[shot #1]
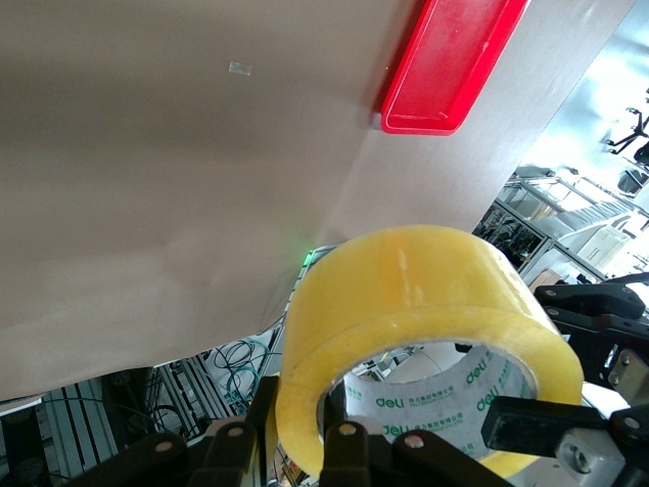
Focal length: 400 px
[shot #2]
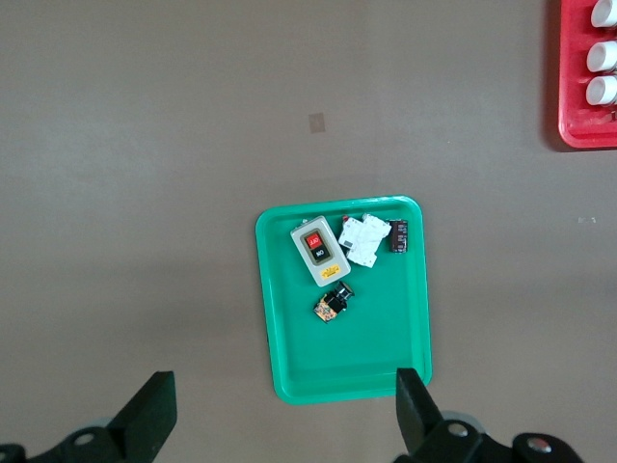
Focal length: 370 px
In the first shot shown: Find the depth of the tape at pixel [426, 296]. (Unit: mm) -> about 116 mm
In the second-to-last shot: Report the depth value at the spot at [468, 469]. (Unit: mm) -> about 96 mm
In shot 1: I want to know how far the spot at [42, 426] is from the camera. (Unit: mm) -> about 1245 mm
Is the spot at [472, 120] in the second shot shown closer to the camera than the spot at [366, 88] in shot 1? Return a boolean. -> true
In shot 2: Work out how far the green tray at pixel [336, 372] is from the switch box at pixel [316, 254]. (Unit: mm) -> about 225 mm
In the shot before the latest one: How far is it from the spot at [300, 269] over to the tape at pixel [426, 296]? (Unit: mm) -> about 834 mm
